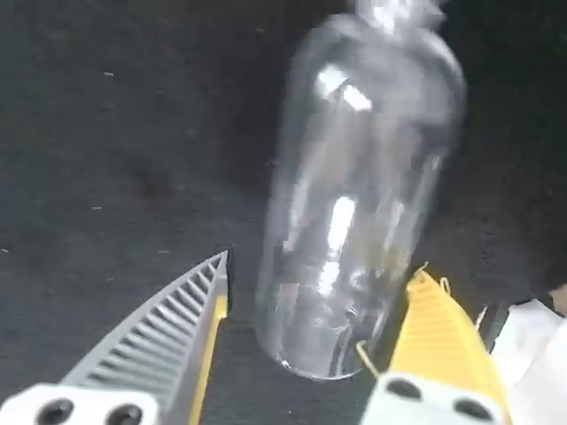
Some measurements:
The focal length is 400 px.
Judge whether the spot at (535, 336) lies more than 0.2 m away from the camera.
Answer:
no
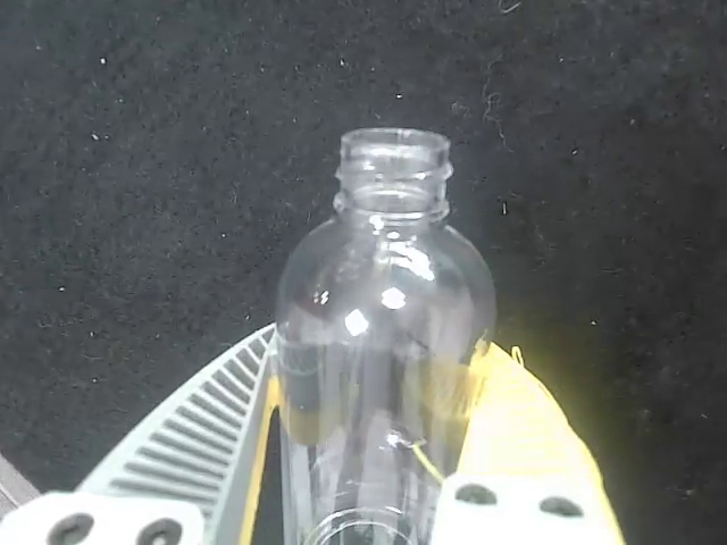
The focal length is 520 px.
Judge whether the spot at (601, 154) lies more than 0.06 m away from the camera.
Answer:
yes
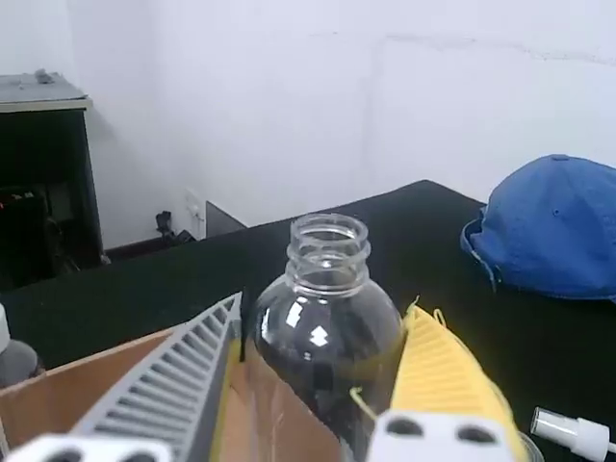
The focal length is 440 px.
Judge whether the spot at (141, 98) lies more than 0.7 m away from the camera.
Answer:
yes
